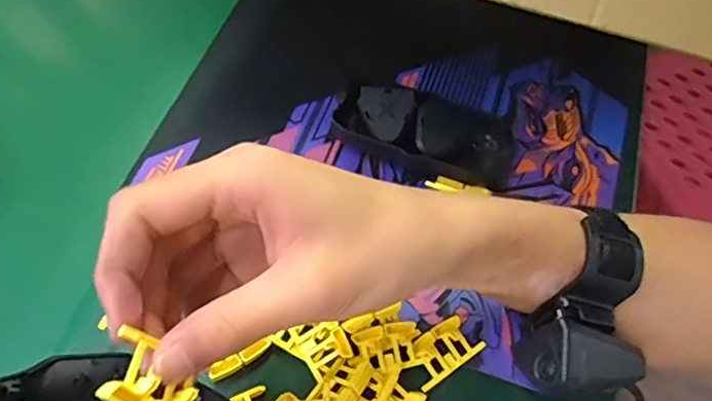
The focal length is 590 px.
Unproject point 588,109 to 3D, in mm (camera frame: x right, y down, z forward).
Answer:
(172, -67, 435)

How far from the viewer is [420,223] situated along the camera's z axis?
240 mm

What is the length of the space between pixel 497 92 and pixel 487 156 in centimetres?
6.6

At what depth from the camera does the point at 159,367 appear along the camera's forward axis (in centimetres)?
20.0

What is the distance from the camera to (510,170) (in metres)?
0.40

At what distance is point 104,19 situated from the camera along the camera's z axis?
2.571 ft

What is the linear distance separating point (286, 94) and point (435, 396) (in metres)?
0.23

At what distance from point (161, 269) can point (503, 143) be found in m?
0.25

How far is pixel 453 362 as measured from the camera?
0.32 m

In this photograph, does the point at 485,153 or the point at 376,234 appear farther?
the point at 485,153

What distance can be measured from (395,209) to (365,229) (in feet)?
0.07

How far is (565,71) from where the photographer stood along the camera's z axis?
44.8 cm

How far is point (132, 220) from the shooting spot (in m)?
0.21

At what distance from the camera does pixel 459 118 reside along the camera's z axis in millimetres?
391

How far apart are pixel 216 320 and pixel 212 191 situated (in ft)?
0.15

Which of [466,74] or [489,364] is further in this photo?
[466,74]

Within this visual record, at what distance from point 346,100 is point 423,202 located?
6.04 inches

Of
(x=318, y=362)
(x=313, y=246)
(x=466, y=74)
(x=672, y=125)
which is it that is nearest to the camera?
(x=313, y=246)

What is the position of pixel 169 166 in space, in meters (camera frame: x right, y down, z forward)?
(-0.120, -0.021, 0.380)

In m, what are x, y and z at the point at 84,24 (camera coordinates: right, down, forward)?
(-0.349, -0.226, 0.781)

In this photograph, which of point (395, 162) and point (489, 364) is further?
point (395, 162)

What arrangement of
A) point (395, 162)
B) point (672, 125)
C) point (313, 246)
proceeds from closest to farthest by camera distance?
point (313, 246)
point (395, 162)
point (672, 125)

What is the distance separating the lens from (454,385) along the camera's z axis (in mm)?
320
